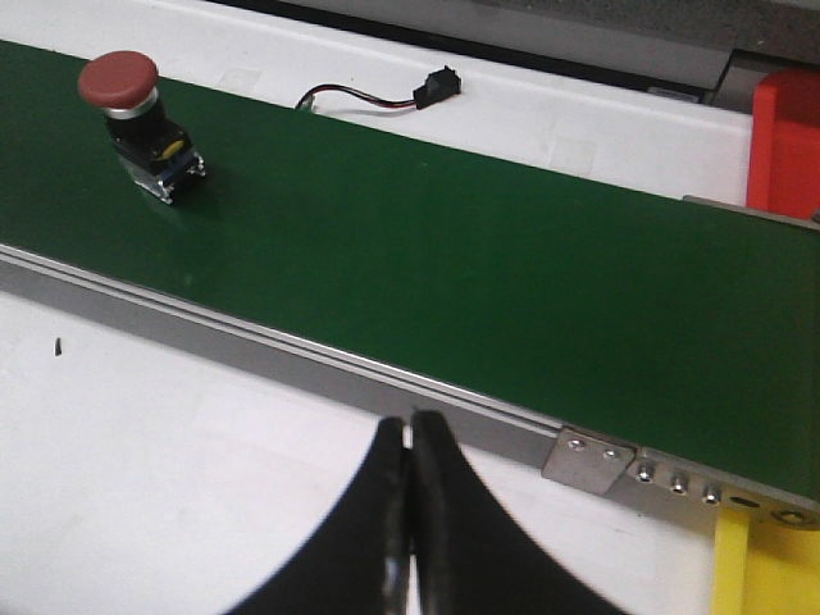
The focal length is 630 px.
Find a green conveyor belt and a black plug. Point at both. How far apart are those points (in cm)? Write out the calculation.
Green conveyor belt: pixel (645, 319), depth: about 31.3 cm
Black plug: pixel (442, 83), depth: about 49.6 cm
Difference in the image plane: about 19.8 cm
Depth difference = 49.6 - 31.3 = 18.3 cm
Total distance = sqrt(difference in the image plane^2 + depth difference^2) = sqrt(19.8^2 + 18.3^2) = 27.0 cm
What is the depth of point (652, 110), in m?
0.486
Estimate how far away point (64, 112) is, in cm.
40.5
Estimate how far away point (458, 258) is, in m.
0.336
